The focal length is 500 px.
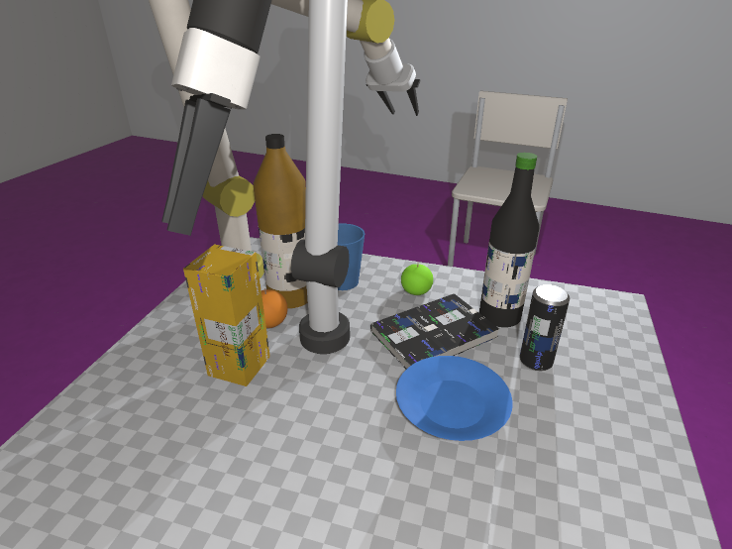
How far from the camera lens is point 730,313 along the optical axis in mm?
2339

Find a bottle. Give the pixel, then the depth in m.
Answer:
[511, 250], 0.808 m

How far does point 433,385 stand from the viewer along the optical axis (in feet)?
2.504

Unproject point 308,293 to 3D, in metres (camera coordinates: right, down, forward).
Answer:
(-0.091, 0.031, 0.799)

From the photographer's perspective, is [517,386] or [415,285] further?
[415,285]

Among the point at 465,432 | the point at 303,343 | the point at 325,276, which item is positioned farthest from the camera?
the point at 303,343

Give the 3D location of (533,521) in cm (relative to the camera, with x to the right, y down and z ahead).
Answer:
(19.4, 28.7, 58.3)

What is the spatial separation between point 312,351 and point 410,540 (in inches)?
13.51

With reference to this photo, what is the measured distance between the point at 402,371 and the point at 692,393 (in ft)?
5.437

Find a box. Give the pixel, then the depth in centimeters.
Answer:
(229, 312), 69.7 centimeters

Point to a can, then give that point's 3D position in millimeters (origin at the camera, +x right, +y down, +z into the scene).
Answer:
(544, 327), at (266, 79, 746)

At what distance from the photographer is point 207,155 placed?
0.410m

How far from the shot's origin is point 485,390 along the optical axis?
74.8 centimetres

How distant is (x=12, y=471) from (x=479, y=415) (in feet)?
2.023

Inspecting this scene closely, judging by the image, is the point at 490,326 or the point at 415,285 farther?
the point at 415,285

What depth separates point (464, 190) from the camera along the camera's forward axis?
2.418 meters

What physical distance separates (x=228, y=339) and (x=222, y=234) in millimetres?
303

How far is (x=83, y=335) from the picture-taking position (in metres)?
2.225

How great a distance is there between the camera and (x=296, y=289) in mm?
922

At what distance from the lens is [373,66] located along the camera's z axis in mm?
1008
